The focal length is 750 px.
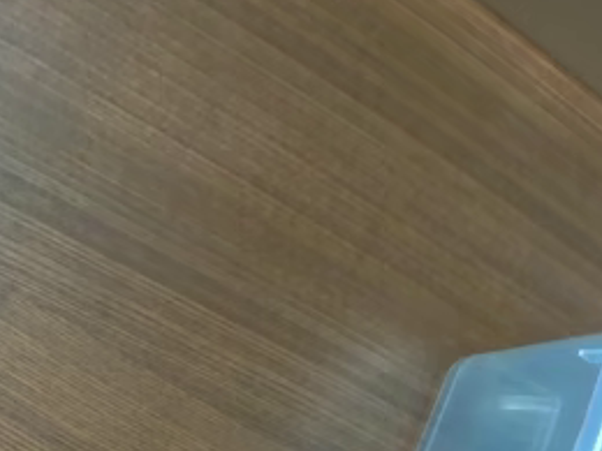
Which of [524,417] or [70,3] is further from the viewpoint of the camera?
[70,3]

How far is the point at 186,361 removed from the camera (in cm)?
35.5

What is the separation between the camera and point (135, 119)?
0.37m

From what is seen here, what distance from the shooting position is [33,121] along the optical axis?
1.141 feet

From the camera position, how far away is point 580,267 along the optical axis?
1.490 feet

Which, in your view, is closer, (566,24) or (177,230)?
(177,230)

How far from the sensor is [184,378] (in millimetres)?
354

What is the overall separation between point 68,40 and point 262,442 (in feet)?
0.71

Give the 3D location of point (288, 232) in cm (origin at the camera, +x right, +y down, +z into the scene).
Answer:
(-0.7, 0.4, 38.8)

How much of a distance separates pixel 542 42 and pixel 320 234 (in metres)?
0.19

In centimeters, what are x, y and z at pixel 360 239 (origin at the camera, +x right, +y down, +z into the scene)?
(3.0, 0.8, 40.3)

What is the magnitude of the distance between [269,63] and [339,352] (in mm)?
155

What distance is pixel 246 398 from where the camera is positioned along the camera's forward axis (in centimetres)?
36.4

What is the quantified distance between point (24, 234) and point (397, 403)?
0.21 m

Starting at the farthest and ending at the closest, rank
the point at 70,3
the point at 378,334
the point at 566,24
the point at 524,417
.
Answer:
the point at 566,24 > the point at 378,334 > the point at 70,3 > the point at 524,417

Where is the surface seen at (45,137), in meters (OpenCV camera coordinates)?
(-0.121, -0.041, 0.348)

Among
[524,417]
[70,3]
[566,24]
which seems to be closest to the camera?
[524,417]

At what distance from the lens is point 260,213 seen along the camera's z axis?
1.258 ft

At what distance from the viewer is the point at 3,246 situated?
0.33 meters

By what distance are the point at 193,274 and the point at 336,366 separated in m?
0.09

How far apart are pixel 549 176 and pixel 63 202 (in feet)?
0.92

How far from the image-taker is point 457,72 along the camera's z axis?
17.48 inches

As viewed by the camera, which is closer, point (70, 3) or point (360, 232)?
point (70, 3)
